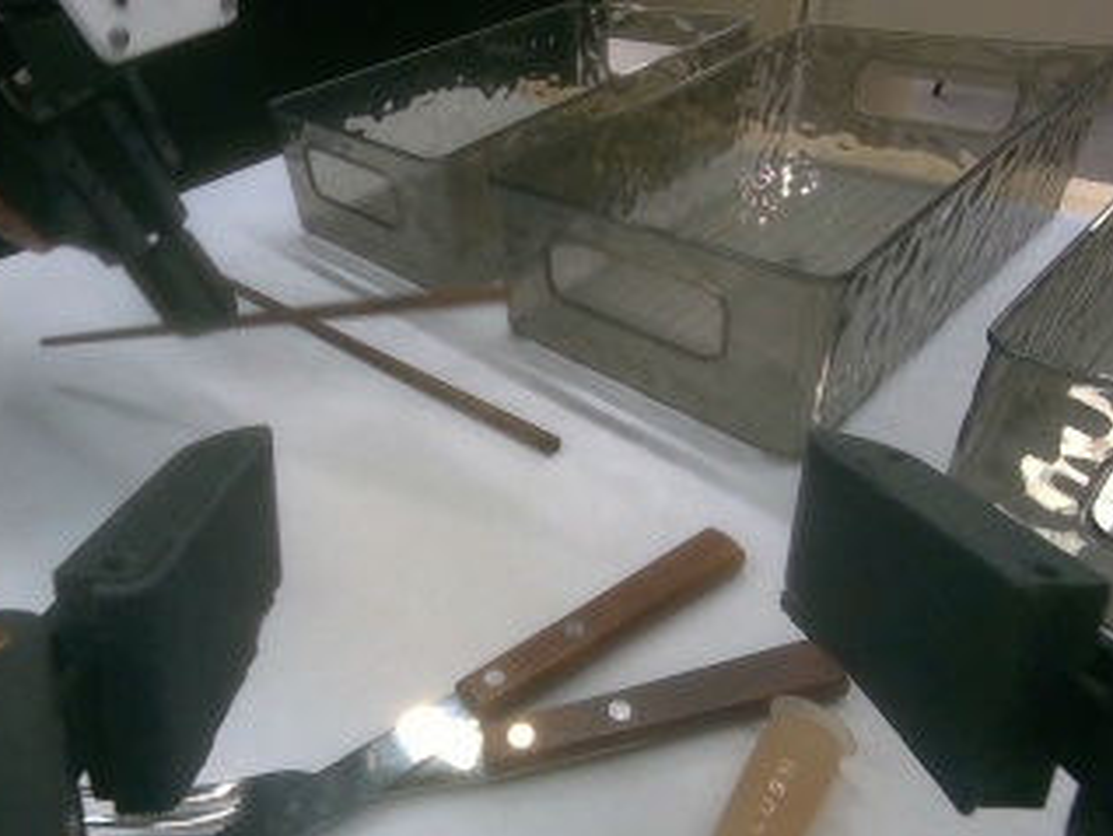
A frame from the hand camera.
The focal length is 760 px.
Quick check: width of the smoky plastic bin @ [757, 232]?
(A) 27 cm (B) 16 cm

A

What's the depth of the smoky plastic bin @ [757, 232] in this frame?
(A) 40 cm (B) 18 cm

A

